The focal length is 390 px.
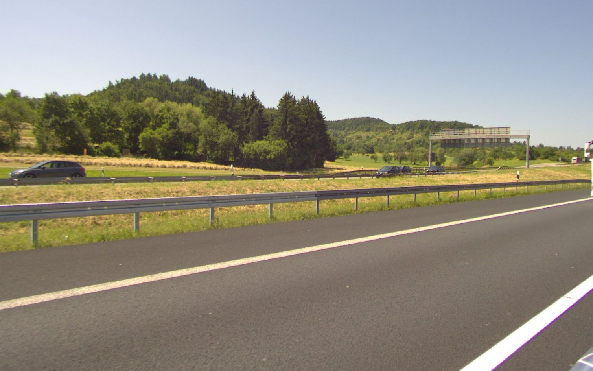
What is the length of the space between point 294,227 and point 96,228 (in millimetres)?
4785

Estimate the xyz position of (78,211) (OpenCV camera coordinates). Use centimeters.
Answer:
(-450, 51, 787)

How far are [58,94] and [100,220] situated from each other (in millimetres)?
63741

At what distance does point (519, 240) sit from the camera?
825cm

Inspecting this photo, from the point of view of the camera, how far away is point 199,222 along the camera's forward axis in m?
10.0

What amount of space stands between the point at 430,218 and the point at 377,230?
9.69 ft

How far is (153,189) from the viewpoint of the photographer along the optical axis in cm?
1342

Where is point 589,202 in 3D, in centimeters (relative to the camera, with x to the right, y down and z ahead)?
(1332, 70, 1852)

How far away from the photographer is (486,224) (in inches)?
420

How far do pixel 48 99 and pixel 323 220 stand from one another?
65.1 metres

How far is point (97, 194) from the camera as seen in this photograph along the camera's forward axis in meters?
12.0

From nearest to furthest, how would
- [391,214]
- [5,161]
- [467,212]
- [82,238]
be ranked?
1. [82,238]
2. [391,214]
3. [467,212]
4. [5,161]

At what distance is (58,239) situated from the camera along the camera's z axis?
7.88m

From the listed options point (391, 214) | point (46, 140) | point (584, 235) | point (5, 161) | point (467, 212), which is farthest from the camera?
point (46, 140)

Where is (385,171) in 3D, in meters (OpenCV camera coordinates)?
(9.78, -1.54, 43.45)

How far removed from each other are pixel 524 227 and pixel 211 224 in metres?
8.00

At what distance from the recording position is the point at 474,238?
8544 mm

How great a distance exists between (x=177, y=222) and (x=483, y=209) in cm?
1075

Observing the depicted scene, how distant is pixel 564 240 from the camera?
8.43 meters

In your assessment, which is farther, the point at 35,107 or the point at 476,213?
the point at 35,107

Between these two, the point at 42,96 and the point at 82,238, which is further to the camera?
the point at 42,96

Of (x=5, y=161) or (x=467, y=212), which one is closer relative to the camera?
(x=467, y=212)

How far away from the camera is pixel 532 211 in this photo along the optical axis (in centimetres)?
1408
